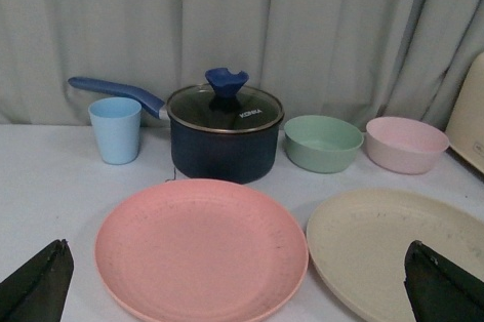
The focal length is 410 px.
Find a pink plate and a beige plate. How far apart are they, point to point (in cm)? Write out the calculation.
Pink plate: pixel (201, 252), depth ~ 46.1 cm
Beige plate: pixel (367, 249), depth ~ 46.1 cm
Difference in the image plane ~ 18.8 cm
Depth difference = 46.1 - 46.1 = 0.0 cm
Distance = sqrt(difference in the image plane**2 + depth difference**2) = sqrt(18.8**2 + 0.0**2) = 18.8 cm
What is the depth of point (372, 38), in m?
0.622
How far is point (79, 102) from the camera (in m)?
0.689
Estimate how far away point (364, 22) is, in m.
0.608
